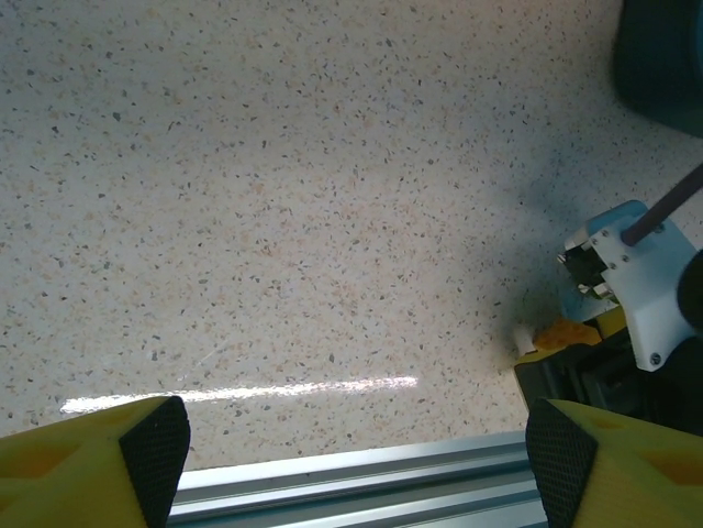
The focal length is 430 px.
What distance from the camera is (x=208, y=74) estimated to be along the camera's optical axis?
0.221 meters

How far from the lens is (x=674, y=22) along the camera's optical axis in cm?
26.1

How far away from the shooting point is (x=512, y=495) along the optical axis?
331mm

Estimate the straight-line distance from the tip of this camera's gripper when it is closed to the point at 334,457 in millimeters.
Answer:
202

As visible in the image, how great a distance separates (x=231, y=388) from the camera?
0.245 metres

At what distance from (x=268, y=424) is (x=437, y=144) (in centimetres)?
20.1

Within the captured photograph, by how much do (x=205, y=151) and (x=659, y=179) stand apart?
0.345 metres

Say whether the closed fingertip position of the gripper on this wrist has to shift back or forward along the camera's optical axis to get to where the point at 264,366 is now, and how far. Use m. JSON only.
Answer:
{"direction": "forward", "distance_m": 0.157}

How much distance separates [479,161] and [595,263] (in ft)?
0.334

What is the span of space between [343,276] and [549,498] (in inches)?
7.30

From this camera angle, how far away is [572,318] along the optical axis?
0.326 metres

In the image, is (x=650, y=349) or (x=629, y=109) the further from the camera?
(x=629, y=109)

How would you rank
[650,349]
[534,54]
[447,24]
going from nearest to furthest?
[650,349]
[447,24]
[534,54]

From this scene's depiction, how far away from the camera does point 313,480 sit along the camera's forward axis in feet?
0.903

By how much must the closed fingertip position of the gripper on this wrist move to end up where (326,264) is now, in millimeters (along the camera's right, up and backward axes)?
(-16, 34, -162)

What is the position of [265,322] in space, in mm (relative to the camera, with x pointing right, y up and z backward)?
(-50, -34, -247)

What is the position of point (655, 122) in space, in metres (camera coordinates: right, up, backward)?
(0.238, 0.110, -0.332)

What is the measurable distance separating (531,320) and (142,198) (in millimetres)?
268

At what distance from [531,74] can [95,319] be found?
0.306 metres

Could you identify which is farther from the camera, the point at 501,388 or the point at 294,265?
the point at 501,388

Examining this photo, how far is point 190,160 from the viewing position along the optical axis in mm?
223

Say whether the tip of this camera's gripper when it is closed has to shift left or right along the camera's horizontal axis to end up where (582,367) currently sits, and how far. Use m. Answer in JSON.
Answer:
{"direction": "right", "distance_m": 0.121}

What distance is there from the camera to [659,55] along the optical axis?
0.272 meters

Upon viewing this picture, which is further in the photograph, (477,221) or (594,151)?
(594,151)

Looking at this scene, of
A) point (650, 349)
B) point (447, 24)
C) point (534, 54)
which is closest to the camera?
point (650, 349)

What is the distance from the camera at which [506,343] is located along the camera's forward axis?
0.308 m

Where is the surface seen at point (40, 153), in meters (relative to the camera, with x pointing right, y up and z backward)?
(-0.148, 0.052, -0.201)
